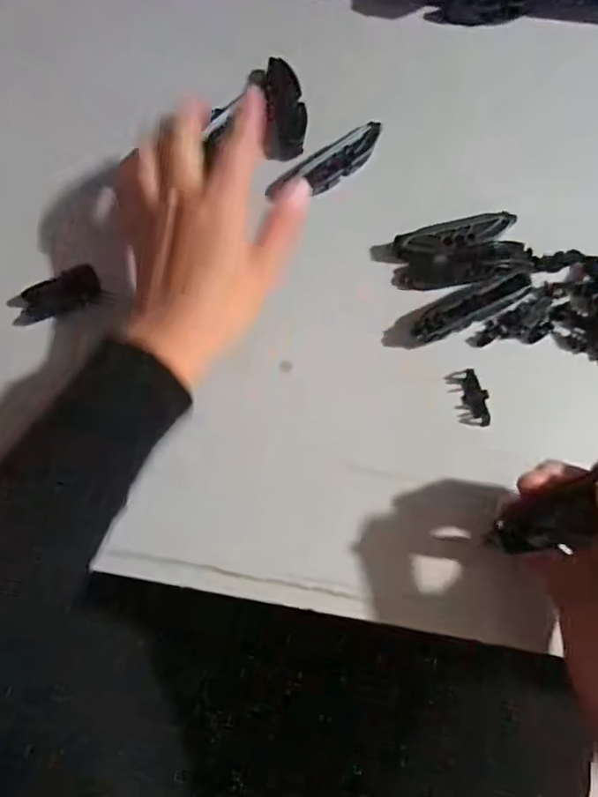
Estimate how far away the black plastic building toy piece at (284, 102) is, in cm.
41.2
